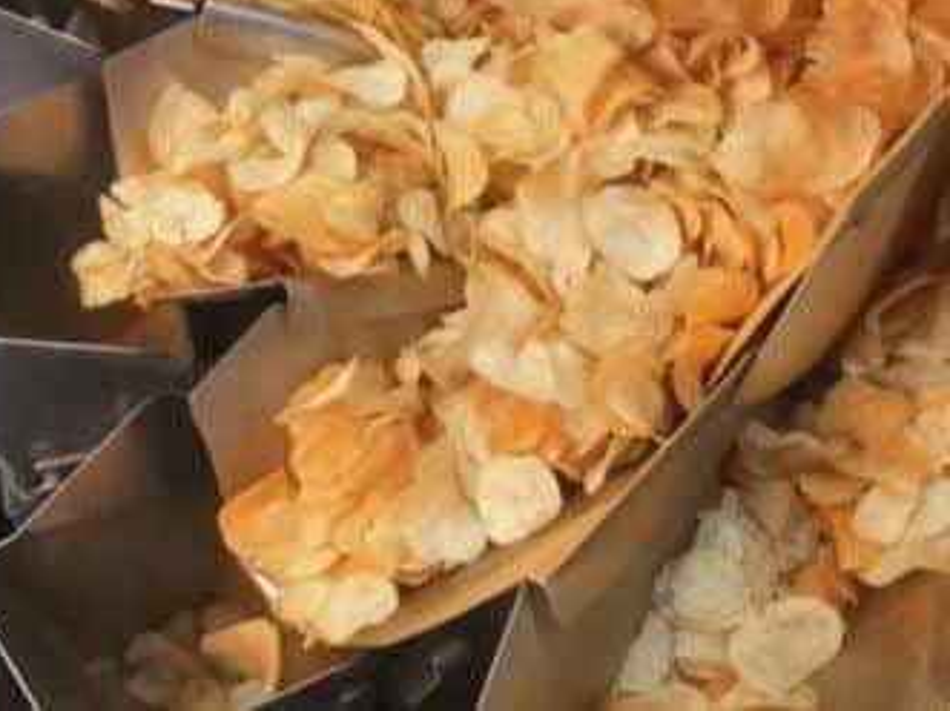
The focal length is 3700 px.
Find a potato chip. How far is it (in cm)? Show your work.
Position in the image: (799, 147)
Opposite edges: (716, 159), (879, 133)
Apparent size = √((879 − 716)² + (159 − 133)²) = 165 px
Physical size ≈ 5.5 cm
Distance from the camera = focal length × physical size / apparent size = 3700 × 5.5 / 165 = 123.3 cm
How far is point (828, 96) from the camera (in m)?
1.240
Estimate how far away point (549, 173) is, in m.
1.243
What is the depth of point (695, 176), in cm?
123.9
